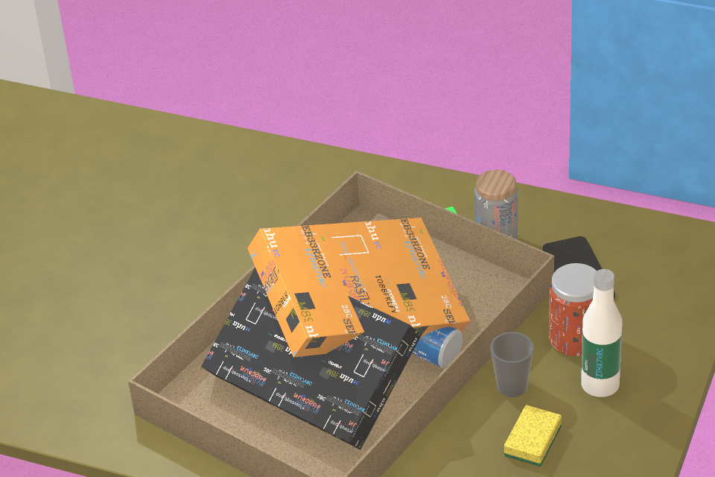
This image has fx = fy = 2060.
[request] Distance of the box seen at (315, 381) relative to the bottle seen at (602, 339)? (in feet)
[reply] 1.5 feet
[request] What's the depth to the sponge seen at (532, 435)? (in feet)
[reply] 10.3 feet
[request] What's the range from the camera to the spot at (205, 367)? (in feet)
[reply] 10.6 feet
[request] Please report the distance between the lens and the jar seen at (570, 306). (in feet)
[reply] 10.5 feet
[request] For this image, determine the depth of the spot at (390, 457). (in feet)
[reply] 10.3 feet
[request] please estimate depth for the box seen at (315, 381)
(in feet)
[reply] 10.4 feet
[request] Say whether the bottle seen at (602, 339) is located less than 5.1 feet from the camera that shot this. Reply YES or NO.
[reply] NO
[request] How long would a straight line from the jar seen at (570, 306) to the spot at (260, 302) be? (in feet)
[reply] 1.6 feet
